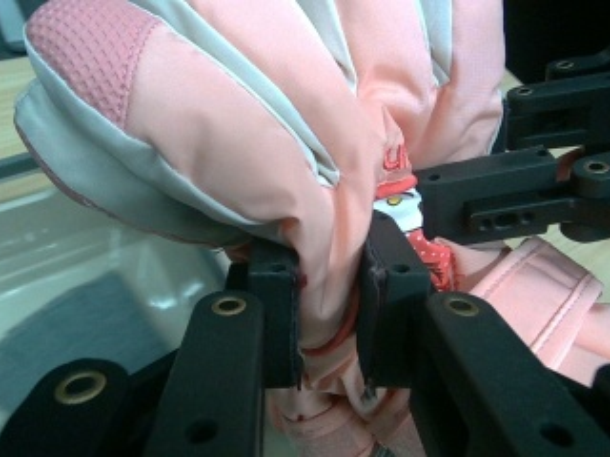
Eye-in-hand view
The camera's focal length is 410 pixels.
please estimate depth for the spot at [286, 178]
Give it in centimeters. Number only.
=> 7.6
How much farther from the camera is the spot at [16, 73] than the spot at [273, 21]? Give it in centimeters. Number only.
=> 27.0
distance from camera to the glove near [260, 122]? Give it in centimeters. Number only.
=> 7.2
